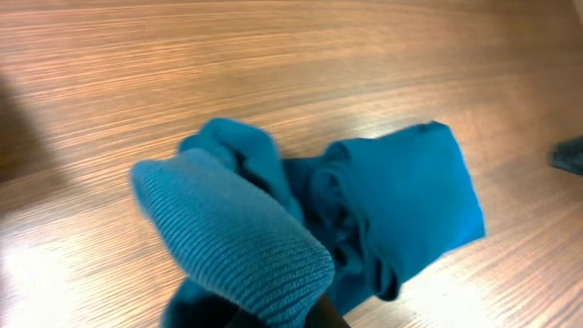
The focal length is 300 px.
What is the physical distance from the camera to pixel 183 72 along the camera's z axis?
0.296 metres

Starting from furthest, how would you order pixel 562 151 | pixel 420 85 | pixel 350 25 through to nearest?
pixel 420 85 → pixel 350 25 → pixel 562 151

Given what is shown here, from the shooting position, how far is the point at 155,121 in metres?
0.278

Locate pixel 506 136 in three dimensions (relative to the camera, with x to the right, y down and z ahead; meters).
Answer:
(0.353, -0.047, 0.481)

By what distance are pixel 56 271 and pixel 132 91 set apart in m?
0.163

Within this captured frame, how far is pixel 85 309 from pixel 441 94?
49.0 cm

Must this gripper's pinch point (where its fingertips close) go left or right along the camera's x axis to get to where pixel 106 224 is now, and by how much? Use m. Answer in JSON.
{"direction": "left", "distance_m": 0.156}

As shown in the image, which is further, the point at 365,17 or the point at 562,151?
the point at 365,17

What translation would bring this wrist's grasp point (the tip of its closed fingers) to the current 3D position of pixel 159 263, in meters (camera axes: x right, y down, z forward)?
(-0.115, 0.053, 0.163)

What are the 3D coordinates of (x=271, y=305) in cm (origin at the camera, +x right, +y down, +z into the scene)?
(-0.5, 3.0, 6.3)

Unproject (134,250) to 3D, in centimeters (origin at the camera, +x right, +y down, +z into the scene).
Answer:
(-13.6, 7.3, 25.2)

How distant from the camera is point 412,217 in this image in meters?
0.301

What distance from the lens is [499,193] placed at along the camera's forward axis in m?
0.448

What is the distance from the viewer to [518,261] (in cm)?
43.8

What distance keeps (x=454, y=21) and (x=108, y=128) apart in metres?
0.527

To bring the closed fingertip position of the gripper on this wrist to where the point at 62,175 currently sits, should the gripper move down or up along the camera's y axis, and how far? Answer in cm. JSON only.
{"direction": "up", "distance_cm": 2.5}

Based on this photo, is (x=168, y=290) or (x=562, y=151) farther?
(x=562, y=151)

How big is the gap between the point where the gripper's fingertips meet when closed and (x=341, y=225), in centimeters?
19.6

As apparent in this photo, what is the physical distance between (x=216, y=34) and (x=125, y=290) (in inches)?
10.33

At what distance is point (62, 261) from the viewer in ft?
0.761

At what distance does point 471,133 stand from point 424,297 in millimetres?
254

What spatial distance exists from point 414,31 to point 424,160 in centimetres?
23.3

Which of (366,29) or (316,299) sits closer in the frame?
(316,299)

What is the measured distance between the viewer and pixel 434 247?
313mm

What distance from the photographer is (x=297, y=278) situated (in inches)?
2.95

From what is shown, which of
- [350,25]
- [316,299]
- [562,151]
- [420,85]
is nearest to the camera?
[316,299]

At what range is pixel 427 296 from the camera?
0.362 meters
